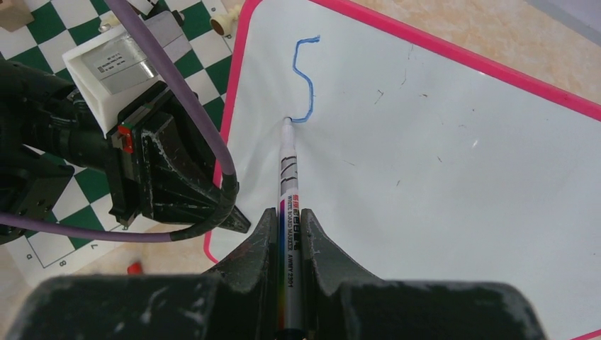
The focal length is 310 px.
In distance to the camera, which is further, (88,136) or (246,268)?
(88,136)

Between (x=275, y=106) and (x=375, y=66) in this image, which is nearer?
(x=375, y=66)

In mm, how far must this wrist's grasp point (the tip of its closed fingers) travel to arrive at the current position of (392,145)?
79

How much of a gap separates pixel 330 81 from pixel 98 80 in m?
0.125

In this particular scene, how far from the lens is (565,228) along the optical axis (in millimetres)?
203

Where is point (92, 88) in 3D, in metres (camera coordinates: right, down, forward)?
(-0.111, -0.045, 0.161)

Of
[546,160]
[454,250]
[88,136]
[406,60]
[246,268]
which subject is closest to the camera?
[246,268]

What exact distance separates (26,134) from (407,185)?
26.5 cm

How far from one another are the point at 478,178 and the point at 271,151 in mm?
133

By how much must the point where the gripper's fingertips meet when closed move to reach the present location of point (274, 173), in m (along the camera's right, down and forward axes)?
(-0.015, -0.019, 0.073)

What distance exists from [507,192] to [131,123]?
0.237 m

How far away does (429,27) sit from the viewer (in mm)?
385

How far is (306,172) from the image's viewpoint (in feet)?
0.705

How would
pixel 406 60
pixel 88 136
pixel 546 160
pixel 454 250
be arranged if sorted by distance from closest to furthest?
pixel 406 60 → pixel 546 160 → pixel 88 136 → pixel 454 250

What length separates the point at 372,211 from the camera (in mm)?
230

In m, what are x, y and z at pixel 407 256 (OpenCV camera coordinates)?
(0.090, 0.071, 0.258)

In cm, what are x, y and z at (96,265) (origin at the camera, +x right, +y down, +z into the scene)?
(-22.7, 10.3, 33.5)

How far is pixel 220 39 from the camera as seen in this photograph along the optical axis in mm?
361

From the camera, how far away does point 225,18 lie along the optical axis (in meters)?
0.354

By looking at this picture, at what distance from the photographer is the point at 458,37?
15.24 inches

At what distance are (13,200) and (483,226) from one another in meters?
0.329

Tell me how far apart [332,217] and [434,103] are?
0.384 ft

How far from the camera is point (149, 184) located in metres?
0.218

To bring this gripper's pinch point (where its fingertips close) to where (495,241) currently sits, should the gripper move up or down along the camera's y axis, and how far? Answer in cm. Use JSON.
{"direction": "down", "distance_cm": 3.1}

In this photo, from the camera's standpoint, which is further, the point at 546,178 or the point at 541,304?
the point at 541,304

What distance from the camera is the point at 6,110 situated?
0.184 m

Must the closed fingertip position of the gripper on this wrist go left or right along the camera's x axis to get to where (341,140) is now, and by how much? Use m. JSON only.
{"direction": "right", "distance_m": 0.029}
